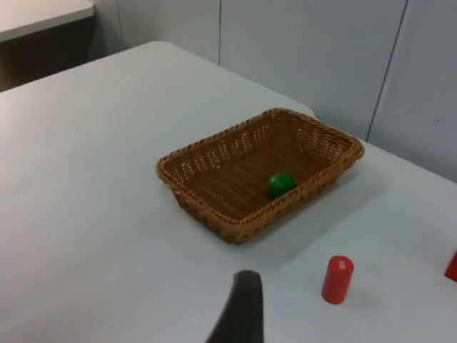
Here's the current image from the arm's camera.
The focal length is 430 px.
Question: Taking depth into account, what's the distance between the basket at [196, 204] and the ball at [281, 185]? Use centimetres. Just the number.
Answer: 13.6

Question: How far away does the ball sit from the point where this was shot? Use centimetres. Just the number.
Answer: 63.8

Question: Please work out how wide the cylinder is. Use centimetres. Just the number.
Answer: 2.8

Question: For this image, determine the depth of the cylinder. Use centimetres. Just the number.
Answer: 51.2

